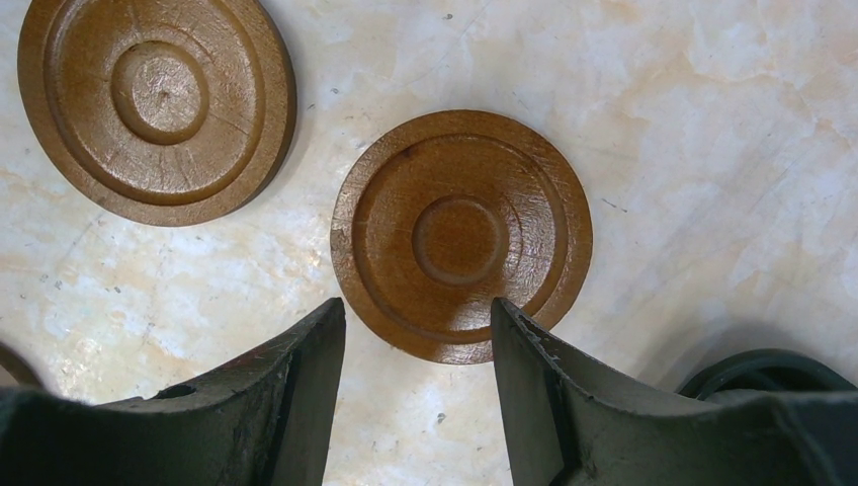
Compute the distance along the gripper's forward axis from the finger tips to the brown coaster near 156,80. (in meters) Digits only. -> 0.086
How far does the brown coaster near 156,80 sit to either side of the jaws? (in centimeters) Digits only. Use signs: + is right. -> -10.8
